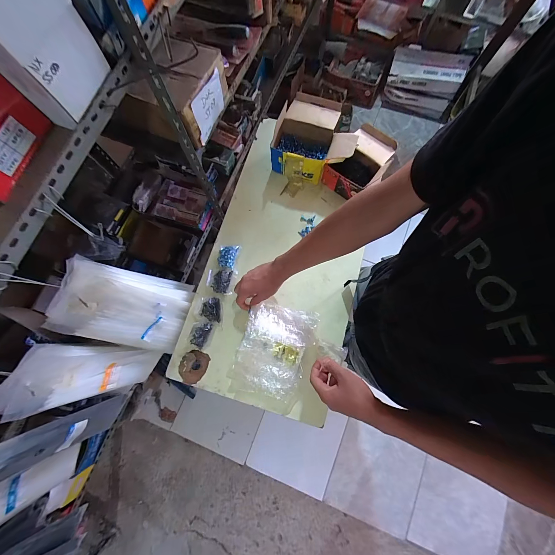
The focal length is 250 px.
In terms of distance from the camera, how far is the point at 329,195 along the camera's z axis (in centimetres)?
72.3

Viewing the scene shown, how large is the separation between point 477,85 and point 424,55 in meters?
0.377

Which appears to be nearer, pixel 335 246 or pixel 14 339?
pixel 335 246

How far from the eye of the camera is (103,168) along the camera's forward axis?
3.038 feet

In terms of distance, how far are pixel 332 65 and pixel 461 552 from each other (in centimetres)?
273.3

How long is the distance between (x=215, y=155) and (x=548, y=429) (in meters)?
1.016

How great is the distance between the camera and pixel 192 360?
0.618 metres

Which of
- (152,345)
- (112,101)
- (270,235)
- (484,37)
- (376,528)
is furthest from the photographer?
(484,37)

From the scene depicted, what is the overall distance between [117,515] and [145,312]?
131.6cm

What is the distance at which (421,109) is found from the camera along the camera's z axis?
162.1 centimetres

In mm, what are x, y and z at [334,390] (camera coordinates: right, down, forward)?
(101, 201, 443)

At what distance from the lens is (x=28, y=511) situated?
509 millimetres

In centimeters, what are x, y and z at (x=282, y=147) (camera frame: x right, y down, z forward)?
(1.5, -36.8, 70.9)

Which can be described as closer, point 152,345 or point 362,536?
point 152,345

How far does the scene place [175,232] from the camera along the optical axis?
91.3cm

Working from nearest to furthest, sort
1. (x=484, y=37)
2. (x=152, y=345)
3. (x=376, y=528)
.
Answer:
(x=152, y=345) < (x=376, y=528) < (x=484, y=37)

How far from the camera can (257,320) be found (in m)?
0.587

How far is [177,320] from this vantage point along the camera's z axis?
2.077ft

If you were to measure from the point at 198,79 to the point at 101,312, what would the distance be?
1.835ft

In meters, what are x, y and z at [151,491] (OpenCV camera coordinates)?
(-0.598, 1.016, 1.184)

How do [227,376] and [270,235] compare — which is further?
[270,235]

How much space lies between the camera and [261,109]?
1.052 metres

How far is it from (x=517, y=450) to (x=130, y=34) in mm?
772
